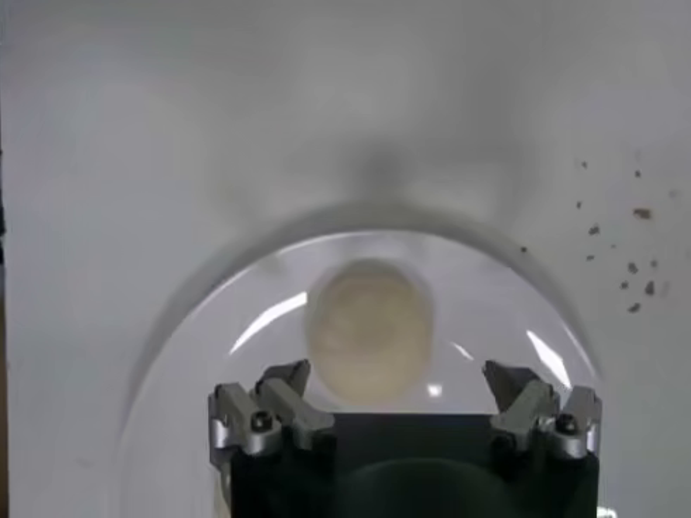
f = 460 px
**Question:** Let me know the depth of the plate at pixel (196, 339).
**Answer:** 29.1 centimetres.

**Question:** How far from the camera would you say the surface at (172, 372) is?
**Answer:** 28.9 centimetres.

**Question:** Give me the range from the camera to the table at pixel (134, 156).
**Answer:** 32.2 centimetres.

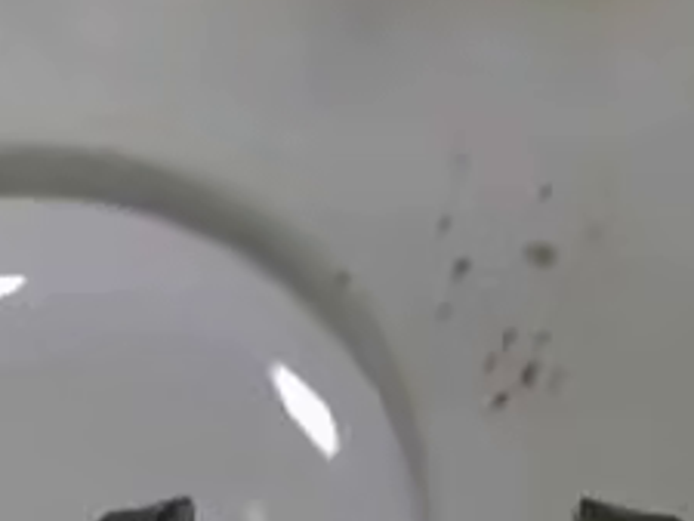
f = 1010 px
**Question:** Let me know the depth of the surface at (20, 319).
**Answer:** 39.9 centimetres.

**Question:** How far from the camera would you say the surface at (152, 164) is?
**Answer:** 42.8 centimetres.

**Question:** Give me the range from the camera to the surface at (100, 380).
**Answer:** 41.1 centimetres.

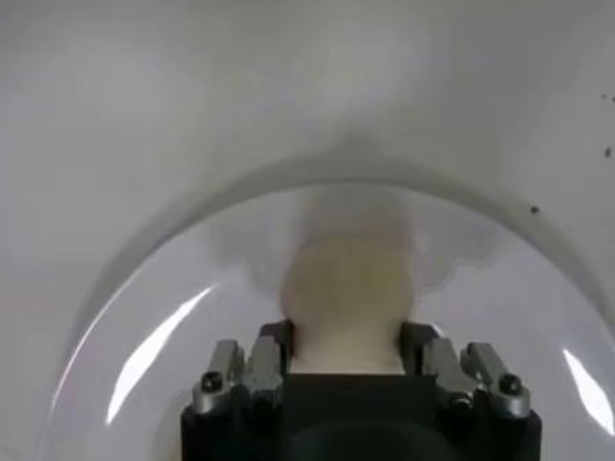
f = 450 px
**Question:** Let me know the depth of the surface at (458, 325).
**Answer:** 24.7 centimetres.

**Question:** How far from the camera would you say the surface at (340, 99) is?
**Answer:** 26.1 centimetres.

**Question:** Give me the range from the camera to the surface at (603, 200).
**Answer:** 25.3 centimetres.

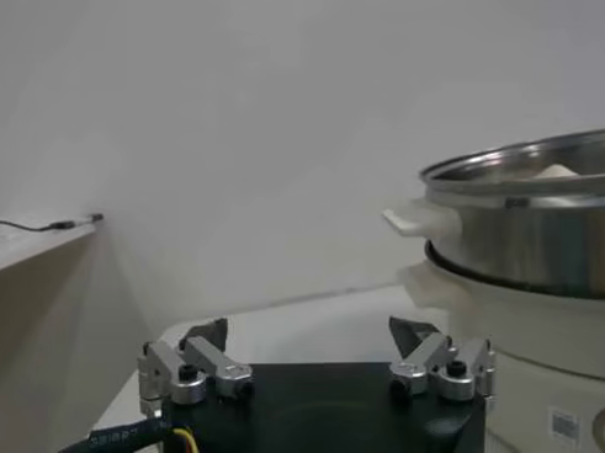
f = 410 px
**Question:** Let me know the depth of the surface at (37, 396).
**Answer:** 78.9 centimetres.

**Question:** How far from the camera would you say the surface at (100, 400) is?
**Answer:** 78.7 centimetres.

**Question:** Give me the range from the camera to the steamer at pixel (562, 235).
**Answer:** 24.3 centimetres.

